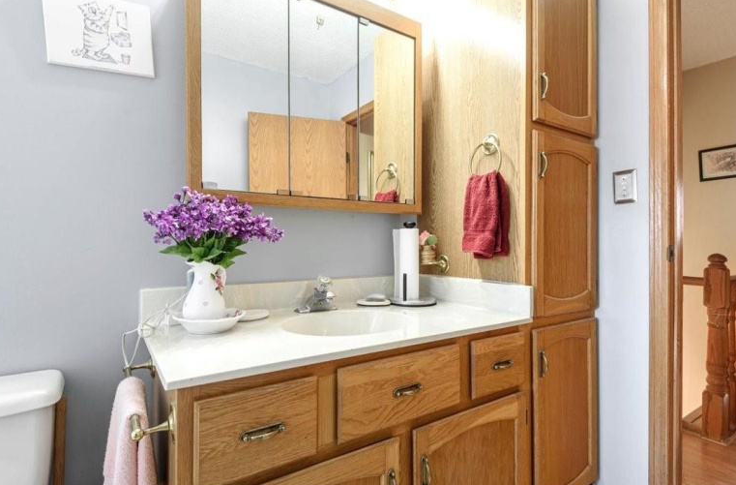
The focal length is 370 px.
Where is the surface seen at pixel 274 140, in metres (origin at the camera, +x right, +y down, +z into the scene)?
(-0.33, -0.35, 1.28)

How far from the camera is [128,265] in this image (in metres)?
1.07

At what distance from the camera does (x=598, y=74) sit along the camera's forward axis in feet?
5.17

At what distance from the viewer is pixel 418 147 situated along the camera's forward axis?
1.59 meters

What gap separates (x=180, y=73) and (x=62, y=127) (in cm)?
37

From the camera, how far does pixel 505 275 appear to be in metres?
1.36

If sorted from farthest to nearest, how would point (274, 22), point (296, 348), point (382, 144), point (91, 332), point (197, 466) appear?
point (382, 144), point (274, 22), point (91, 332), point (296, 348), point (197, 466)

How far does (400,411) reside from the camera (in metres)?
0.93

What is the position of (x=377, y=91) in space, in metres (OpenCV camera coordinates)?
(0.03, -0.61, 1.53)

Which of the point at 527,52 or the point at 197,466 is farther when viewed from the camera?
the point at 527,52

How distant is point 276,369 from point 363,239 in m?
0.88

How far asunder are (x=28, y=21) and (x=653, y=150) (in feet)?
6.50

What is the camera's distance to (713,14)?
2.46 m

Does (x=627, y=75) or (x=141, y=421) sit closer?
(x=141, y=421)

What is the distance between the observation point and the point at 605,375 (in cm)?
151

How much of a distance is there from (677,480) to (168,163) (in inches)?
80.5

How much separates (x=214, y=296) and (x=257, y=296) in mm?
295

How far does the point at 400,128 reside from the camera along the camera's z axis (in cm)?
159

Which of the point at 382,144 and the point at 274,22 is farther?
the point at 382,144

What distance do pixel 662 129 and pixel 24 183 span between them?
1991 millimetres

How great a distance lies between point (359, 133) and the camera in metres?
1.50

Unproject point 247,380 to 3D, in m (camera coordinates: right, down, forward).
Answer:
(-0.24, 0.28, 0.72)

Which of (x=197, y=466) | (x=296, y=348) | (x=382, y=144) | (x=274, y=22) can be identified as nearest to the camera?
(x=197, y=466)
